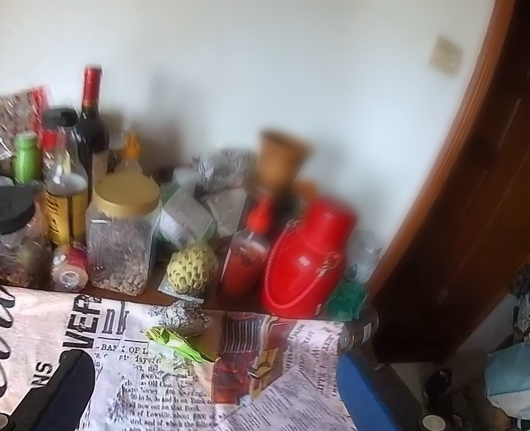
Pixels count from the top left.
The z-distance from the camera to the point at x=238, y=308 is 491 mm.
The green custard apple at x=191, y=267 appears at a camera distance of 453 mm.
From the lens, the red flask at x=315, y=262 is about 424 mm away.
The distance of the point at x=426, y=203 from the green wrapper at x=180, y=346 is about 764 mm.
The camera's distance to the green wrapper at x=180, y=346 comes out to 352 mm.
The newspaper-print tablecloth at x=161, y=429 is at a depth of 296 mm.
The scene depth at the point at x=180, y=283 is 445 mm.
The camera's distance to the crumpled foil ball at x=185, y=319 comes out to 391 mm.
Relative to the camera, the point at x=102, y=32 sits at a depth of 500 mm.
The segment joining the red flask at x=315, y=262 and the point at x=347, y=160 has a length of 405 mm.
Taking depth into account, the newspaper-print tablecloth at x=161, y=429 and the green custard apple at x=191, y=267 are 225 mm apart.
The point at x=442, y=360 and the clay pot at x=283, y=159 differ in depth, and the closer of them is the clay pot at x=283, y=159.
